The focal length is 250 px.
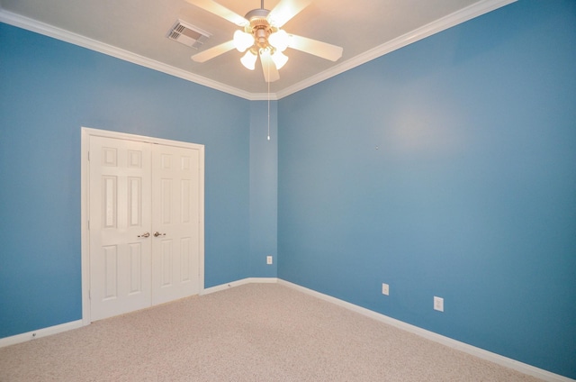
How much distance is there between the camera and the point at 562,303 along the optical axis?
6.19 ft

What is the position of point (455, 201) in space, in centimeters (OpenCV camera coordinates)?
(159, 10, 239)

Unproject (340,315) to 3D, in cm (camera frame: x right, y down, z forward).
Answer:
(63, 149, 301)

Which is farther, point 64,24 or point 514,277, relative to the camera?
point 64,24

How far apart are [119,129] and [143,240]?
1368mm

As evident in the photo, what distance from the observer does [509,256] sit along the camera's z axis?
2.10 m

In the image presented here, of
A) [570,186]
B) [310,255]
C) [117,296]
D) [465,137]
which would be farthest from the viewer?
[310,255]

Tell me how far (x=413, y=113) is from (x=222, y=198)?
2819 mm

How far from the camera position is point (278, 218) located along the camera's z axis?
4.22 m

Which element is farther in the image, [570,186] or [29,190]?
[29,190]

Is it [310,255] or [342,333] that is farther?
[310,255]

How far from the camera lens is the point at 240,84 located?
12.6 ft

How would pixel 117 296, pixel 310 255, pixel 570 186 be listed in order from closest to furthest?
1. pixel 570 186
2. pixel 117 296
3. pixel 310 255

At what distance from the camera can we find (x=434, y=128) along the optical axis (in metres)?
2.53

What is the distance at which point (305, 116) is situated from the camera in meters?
3.80

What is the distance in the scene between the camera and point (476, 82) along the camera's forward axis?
226 centimetres

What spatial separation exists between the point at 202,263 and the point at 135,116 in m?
2.14

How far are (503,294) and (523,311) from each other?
16cm

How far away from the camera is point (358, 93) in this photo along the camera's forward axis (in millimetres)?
3160

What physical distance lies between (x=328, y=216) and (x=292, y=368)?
188cm

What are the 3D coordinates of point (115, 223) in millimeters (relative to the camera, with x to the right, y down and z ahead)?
(-2017, 385, 2951)

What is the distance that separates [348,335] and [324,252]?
115 cm

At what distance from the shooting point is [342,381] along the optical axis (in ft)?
6.29
